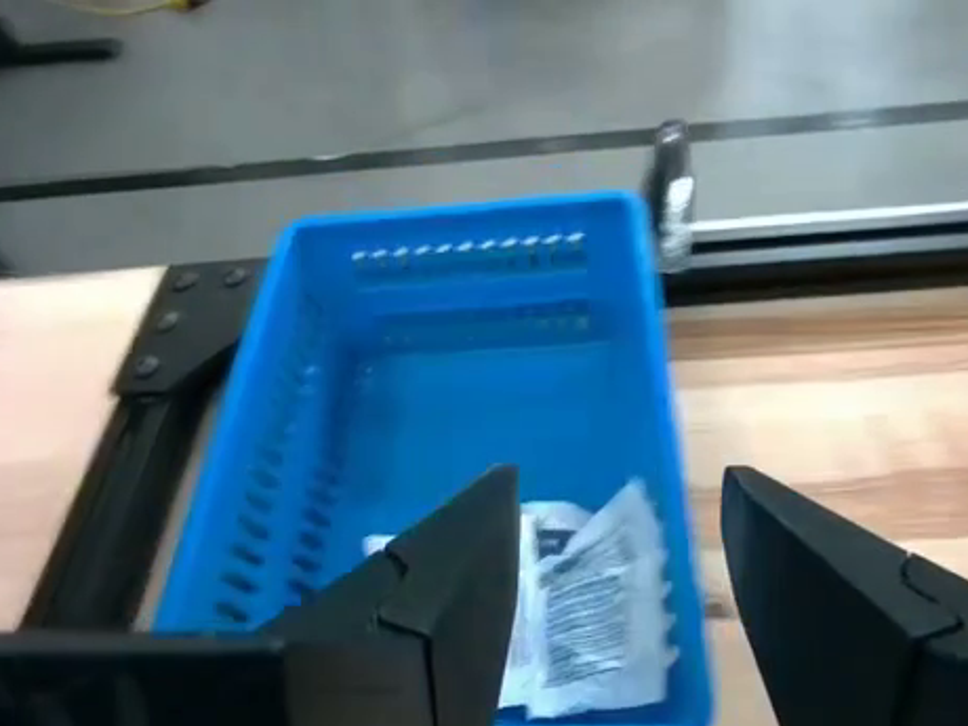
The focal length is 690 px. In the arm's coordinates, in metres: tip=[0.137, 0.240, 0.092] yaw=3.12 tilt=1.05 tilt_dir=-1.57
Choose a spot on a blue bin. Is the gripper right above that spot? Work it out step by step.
Blue bin: pixel (453, 346)
Going straight down, the gripper lands at: (609, 652)
Gap right in the picture ≈ -0.049 m
Gap up in the picture ≈ 0.109 m
Picture right, in the arm's axes = (cos(yaw), sin(yaw)) = (cos(3.12), sin(3.12)) = (-1.000, 0.022)
Picture up, in the arm's axes = (-sin(yaw), cos(yaw)) = (-0.022, -1.000)
Move = gap right × picture right + gap up × picture up = -0.049 × (-1.000, 0.022) + 0.109 × (-0.022, -1.000) = (0.047, -0.110) m
Target = tip + move = (0.137, 0.240) + (0.047, -0.110) = (0.184, 0.130) m
Length of the move = √(0.047² + (-0.110)²) = 0.120 m
Lined up (within 0.02 m)? 0.120 ≥ 0.02, so no
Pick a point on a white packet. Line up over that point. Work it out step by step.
White packet: pixel (598, 590)
Going straight down, the gripper lands at: (609, 652)
Gap right in the picture ≈ -0.002 m
Gap up in the picture ≈ 0.017 m
Picture right, in the arm's axes = (cos(yaw), sin(yaw)) = (cos(3.12), sin(3.12)) = (-1.000, 0.022)
Picture up, in the arm's axes = (-sin(yaw), cos(yaw)) = (-0.022, -1.000)
Move = gap right × picture right + gap up × picture up = -0.002 × (-1.000, 0.022) + 0.017 × (-0.022, -1.000) = (0.002, -0.017) m
Target = tip + move = (0.137, 0.240) + (0.002, -0.017) = (0.139, 0.223) m
Length of the move = √(0.002² + (-0.017)²) = 0.017 m
Lined up to begin with (within 0.02 m)? 0.017 < 0.02, so yes
